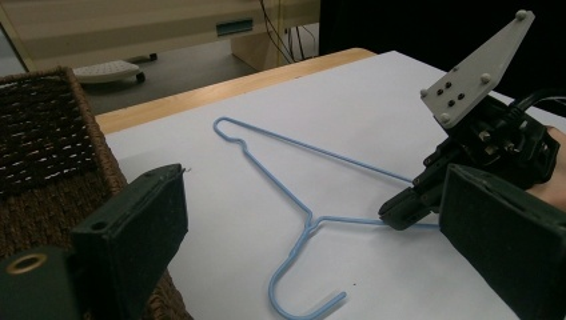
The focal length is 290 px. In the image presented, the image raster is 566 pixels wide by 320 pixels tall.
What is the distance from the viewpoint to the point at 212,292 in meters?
0.235

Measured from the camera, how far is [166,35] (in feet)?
4.333

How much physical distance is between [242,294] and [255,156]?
0.568ft

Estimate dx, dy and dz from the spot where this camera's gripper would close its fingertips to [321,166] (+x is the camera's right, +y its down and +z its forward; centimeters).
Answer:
(3.7, 0.0, 24.4)

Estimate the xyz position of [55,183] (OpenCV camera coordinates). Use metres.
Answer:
(-0.247, 0.025, 0.311)

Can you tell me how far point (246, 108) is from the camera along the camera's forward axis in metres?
0.450

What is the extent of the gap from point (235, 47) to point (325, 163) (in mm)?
1880

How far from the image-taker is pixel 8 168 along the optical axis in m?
0.285

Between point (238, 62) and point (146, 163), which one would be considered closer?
point (146, 163)

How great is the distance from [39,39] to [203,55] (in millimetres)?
1075

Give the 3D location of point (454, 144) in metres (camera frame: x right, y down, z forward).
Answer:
(0.149, -0.013, 0.251)

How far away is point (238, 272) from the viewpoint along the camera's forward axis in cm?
24.9

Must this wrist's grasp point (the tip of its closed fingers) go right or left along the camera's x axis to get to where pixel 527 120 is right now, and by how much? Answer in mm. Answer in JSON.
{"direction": "right", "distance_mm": 157}

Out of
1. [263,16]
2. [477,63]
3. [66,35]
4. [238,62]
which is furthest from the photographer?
[238,62]

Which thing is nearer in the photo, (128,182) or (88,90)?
(128,182)

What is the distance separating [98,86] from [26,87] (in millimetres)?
1668

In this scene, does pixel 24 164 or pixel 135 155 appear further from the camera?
pixel 135 155

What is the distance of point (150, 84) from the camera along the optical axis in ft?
5.542

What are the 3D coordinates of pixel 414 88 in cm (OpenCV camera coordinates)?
(23.7, -12.9, 52.1)

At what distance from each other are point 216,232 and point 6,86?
22.7 cm

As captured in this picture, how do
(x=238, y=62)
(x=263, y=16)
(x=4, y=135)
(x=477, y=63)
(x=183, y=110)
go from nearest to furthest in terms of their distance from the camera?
(x=477, y=63) < (x=4, y=135) < (x=183, y=110) < (x=263, y=16) < (x=238, y=62)

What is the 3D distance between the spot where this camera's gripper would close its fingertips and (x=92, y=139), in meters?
0.153

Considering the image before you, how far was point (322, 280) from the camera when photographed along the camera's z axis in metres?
0.247

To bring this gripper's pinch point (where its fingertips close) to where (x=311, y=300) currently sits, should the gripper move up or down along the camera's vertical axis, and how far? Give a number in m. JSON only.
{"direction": "down", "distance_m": 0.106}

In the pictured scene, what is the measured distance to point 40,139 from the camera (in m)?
0.289

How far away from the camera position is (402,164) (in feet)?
1.195

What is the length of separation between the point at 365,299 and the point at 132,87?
1.790 meters
